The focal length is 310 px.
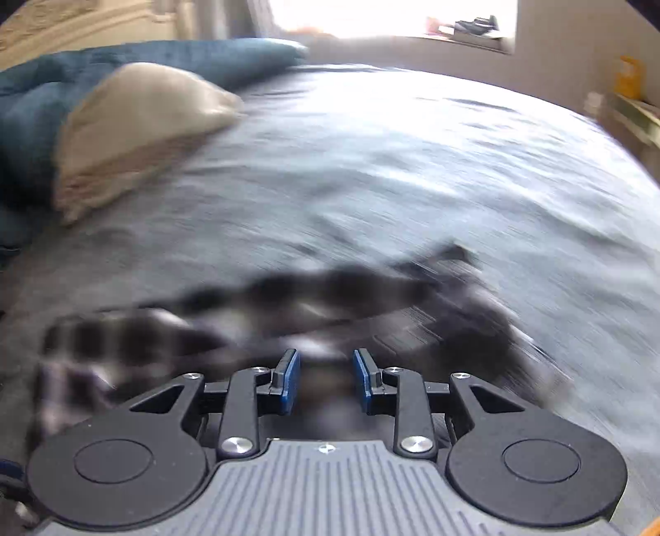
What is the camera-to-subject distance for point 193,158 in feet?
1.705

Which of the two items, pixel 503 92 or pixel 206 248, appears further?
pixel 503 92

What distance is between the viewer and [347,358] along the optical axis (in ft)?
0.735

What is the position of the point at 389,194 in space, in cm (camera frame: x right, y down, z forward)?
(7.3, -11.6, 37.5)

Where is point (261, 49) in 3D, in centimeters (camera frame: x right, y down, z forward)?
(-25.8, -86.3, 85.5)

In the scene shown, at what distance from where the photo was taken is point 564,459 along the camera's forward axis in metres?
0.041

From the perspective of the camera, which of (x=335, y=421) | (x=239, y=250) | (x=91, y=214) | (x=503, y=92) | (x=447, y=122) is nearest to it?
(x=335, y=421)

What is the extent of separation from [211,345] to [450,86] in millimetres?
1026

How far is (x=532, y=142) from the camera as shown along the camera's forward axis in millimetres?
511

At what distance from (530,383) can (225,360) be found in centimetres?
23.9

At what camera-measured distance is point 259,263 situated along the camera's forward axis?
0.310 metres

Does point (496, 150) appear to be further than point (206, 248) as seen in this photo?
Yes

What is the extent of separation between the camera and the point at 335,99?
26.82 inches

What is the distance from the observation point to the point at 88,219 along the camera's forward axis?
427mm

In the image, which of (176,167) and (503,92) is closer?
(176,167)

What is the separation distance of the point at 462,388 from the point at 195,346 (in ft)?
0.712

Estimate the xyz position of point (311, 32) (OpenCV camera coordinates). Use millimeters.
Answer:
(-132, -1610, 1462)

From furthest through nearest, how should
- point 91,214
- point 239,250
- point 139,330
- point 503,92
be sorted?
point 503,92 > point 91,214 > point 239,250 > point 139,330

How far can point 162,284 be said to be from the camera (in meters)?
0.297

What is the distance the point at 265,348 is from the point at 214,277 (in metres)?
0.112

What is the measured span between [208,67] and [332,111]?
19.79 inches

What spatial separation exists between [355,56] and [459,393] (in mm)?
1989

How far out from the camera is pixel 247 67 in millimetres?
834
